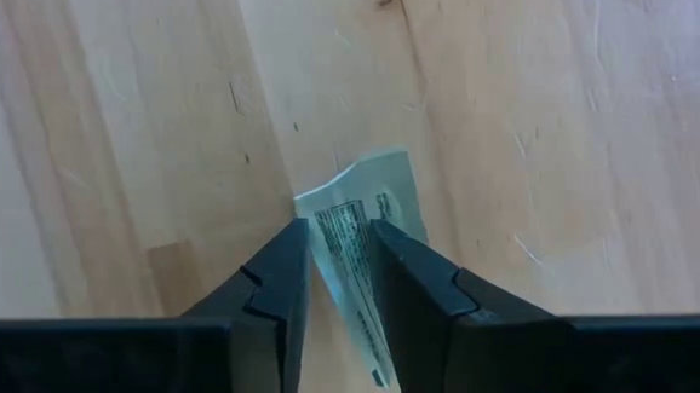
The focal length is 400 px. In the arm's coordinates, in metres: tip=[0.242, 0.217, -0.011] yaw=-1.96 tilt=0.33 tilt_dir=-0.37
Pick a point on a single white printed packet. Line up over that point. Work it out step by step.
Single white printed packet: pixel (363, 219)
Where the gripper would land: (349, 239)
Gap right in the picture ≈ 0.004 m
Gap up in the picture ≈ 0.006 m
Picture right, in the arm's axes = (cos(yaw), sin(yaw)) = (cos(-1.96), sin(-1.96)) = (-0.379, -0.925)
Picture up, in the arm's axes = (-sin(yaw), cos(yaw)) = (0.925, -0.379)
Move = gap right · picture right + gap up · picture up = 0.004 · (-0.379, -0.925) + 0.006 · (0.925, -0.379) = (0.004, -0.006) m
New position = tip + move = (0.242, 0.217) + (0.004, -0.006) = (0.246, 0.211) m
Length of the move = √(0.004² + (-0.006)²) = 0.007 m
Already lined up (within 0.02 m)? 0.007 < 0.02, so yes
